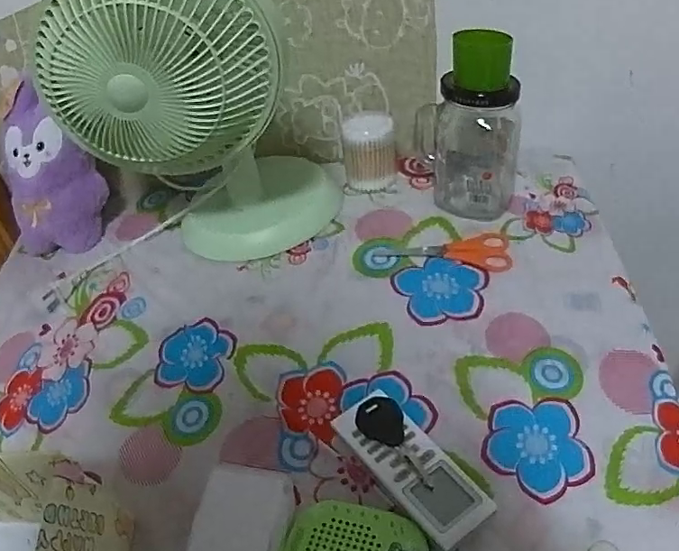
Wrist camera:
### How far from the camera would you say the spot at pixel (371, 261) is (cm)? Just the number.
52.0

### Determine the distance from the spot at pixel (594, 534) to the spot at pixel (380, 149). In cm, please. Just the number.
42.4

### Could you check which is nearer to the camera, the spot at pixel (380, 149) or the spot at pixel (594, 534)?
spot at pixel (594, 534)

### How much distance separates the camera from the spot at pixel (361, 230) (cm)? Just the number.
55.7

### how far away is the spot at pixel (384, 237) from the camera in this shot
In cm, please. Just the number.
54.4

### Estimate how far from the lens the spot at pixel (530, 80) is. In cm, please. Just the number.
59.3

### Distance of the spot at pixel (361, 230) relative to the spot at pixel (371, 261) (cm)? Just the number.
4.9

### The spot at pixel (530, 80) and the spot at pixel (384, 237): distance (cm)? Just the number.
26.3

